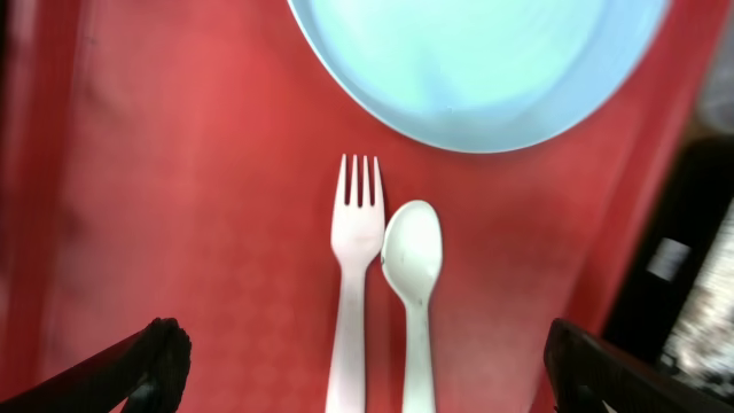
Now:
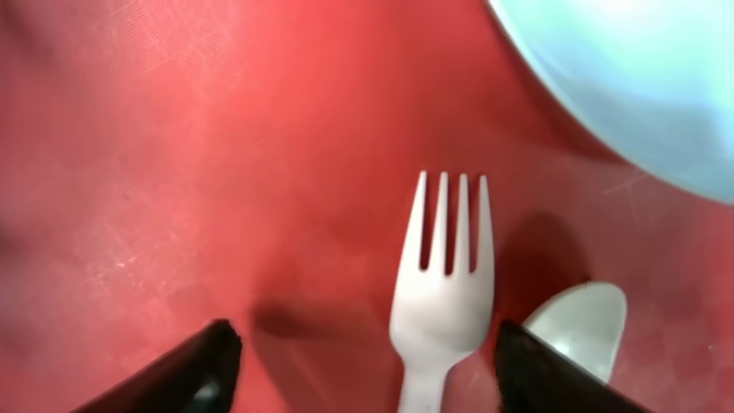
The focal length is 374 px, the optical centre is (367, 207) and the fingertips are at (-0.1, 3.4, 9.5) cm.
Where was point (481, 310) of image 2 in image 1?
[381, 224]
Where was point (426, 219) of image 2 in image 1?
[347, 178]
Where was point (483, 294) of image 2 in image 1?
[381, 215]
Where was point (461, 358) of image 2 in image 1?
[375, 254]
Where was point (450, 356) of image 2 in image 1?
[367, 251]
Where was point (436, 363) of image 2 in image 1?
[360, 257]
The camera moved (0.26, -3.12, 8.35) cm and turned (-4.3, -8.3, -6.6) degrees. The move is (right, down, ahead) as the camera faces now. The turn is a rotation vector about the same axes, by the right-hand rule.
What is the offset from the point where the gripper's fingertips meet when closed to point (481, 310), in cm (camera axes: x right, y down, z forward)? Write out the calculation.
In image 1: (381, 224)
Lens distortion: small
With the camera's turn undone = (381, 224) rotated by (4.3, 8.3, 6.6) degrees = (435, 201)
Parallax in y = 201 - 310 = -109 px
Pixels from centre = 201 - 207 = -6 px
Depth = (focal length * move down - pixels from centre * move ahead) / parallax = (374 * (-3.12) - (-6) * 8.35) / (-109) = (-1166.88 - (-50.1)) / (-109) = -1116.78 / (-109) = 10.2 cm
Right of the camera = (x - centre x) * depth / focal length = (481 - 367) * 10.2 / 374 = 3.1 cm
Down from the camera = (y - centre y) * depth / focal length = (310 - 207) * 10.2 / 374 = 2.8 cm
From the fingertips = (right, down, depth) - fingertips = (3.1, 2.8, 10.2) - (-0.1, 3.4, 9.5) = (3.2, -0.6, 0.7) cm
Between the fingers? maybe
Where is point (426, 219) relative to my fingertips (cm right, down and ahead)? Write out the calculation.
In image 1: (347, 178)
Lens distortion: small
With the camera's turn undone = (347, 178) rotated by (4.3, 8.3, 6.6) degrees = (406, 150)
Parallax in y = 150 - 219 = -69 px
Pixels from centre = 150 - 207 = -57 px
Depth = (focal length * move down - pixels from centre * move ahead) / parallax = (374 * (-3.12) - (-57) * 8.35) / (-69) = (-1166.88 - (-475.95)) / (-69) = -690.93 / (-69) = 10.0 cm
Right of the camera = (x - centre x) * depth / focal length = (426 - 367) * 10.0 / 374 = 1.6 cm
Down from the camera = (y - centre y) * depth / focal length = (219 - 207) * 10.0 / 374 = 0.3 cm
From the fingertips = (right, down, depth) - fingertips = (1.6, 0.3, 10.0) - (-0.1, 3.4, 9.5) = (1.7, -3.1, 0.5) cm
Between the fingers? no
